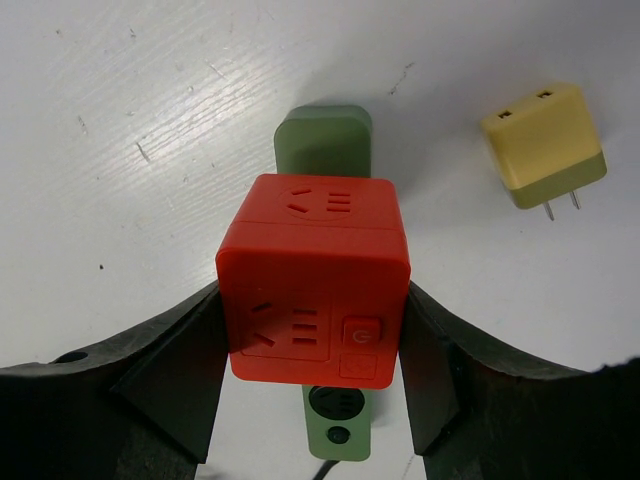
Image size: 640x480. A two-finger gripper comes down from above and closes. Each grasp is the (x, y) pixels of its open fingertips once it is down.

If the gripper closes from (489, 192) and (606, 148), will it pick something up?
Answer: Yes

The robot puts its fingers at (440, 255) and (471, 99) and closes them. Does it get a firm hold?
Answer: No

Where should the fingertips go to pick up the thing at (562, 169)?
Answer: [[471, 175], [605, 114]]

